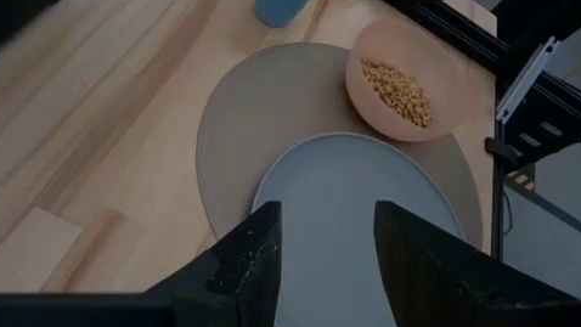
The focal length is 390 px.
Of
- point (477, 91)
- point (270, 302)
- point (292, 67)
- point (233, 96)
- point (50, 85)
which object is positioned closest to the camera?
point (270, 302)

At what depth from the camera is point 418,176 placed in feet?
1.627

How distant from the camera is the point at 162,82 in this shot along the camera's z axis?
0.422m

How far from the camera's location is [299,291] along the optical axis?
0.379 metres

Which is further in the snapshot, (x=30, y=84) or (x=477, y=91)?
(x=477, y=91)

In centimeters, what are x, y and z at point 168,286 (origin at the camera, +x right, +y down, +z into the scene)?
(-1.9, 1.9, 6.2)

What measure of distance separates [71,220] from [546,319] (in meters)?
0.358

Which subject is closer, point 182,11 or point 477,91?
point 182,11

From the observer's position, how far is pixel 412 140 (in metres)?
0.479

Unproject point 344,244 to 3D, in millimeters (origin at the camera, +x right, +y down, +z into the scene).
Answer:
(58, 86, 421)

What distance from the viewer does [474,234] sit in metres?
0.510

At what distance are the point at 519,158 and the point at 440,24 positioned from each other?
13.75 inches

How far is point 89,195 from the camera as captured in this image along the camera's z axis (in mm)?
345

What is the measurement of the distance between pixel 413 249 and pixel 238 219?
0.324m

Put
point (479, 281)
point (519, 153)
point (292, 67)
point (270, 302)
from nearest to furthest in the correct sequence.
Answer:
point (479, 281) → point (270, 302) → point (292, 67) → point (519, 153)

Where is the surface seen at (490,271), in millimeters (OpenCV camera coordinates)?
(34, 18, 66)

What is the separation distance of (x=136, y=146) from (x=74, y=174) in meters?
0.059

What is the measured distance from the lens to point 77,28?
41.0cm

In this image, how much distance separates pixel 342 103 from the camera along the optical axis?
0.515 m

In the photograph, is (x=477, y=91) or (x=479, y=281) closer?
(x=479, y=281)

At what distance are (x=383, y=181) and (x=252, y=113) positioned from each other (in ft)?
0.581

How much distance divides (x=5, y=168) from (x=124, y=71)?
0.474 feet

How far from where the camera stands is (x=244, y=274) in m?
0.066
